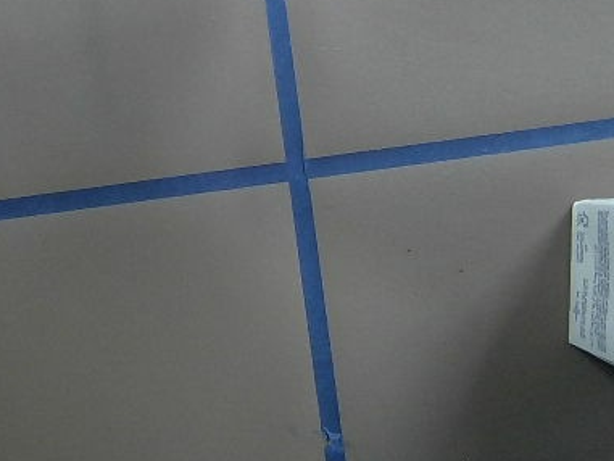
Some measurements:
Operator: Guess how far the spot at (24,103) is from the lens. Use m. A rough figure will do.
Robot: 0.35 m
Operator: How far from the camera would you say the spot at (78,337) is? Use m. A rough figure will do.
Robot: 0.36 m
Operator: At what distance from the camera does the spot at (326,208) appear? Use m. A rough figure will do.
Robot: 0.37 m
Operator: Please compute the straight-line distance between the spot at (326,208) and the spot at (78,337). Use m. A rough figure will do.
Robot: 0.14 m
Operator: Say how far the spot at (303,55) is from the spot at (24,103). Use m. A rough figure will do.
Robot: 0.14 m
